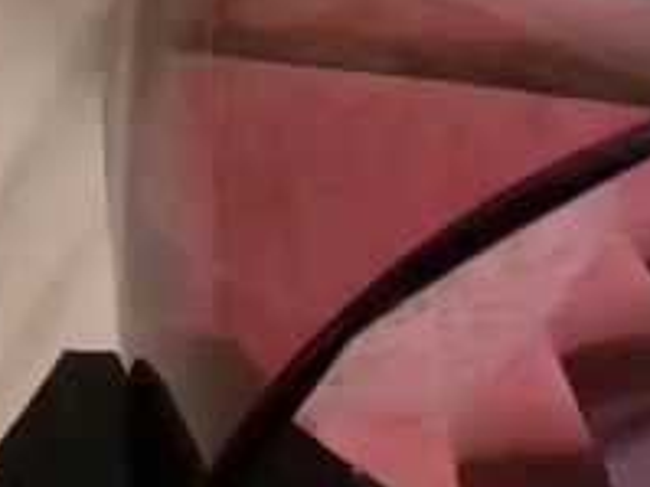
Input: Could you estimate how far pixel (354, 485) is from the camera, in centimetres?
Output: 7.7 centimetres
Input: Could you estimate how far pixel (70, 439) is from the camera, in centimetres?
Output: 7.9 centimetres
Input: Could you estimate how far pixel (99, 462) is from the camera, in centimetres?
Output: 7.6 centimetres
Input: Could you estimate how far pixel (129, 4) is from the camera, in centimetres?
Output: 22.9 centimetres
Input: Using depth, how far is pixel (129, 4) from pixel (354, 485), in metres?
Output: 0.172 metres
